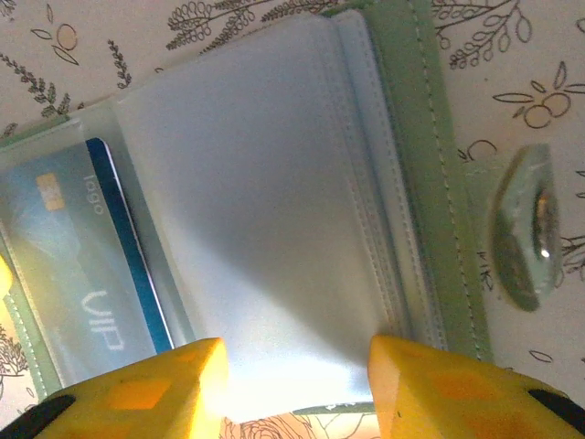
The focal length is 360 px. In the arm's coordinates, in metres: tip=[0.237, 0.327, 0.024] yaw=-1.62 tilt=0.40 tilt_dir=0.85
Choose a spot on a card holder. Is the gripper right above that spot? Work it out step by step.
Card holder: at (297, 191)
Where the gripper would land: (305, 345)
Gap right in the image ≈ -0.001 m
Gap up in the image ≈ 0.043 m
Image right, in the arm's axes = (cos(yaw), sin(yaw)) = (cos(-1.62), sin(-1.62)) = (-0.049, -0.999)
Image up, in the arm's axes = (-sin(yaw), cos(yaw)) = (0.999, -0.049)
Move = gap right × image right + gap up × image up = -0.001 × (-0.049, -0.999) + 0.043 × (0.999, -0.049) = (0.043, -0.001) m
New position = tip + move = (0.237, 0.327) + (0.043, -0.001) = (0.280, 0.326) m
Length of the move = √(0.043² + (-0.001)²) = 0.043 m
Lined up (within 0.02 m)? 0.043 ≥ 0.02, so no
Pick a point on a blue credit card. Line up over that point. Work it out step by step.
Blue credit card: at (68, 230)
Where the gripper would land: (305, 345)
Gap right in the image ≈ -0.081 m
Gap up in the image ≈ 0.028 m
Image right, in the arm's axes = (cos(yaw), sin(yaw)) = (cos(-1.62), sin(-1.62)) = (-0.049, -0.999)
Image up, in the arm's axes = (-sin(yaw), cos(yaw)) = (0.999, -0.049)
Move = gap right × image right + gap up × image up = -0.081 × (-0.049, -0.999) + 0.028 × (0.999, -0.049) = (0.032, 0.080) m
New position = tip + move = (0.237, 0.327) + (0.032, 0.080) = (0.269, 0.407) m
Length of the move = √(0.032² + 0.080²) = 0.086 m
Lined up already (within 0.02 m)? 0.086 ≥ 0.02, so no
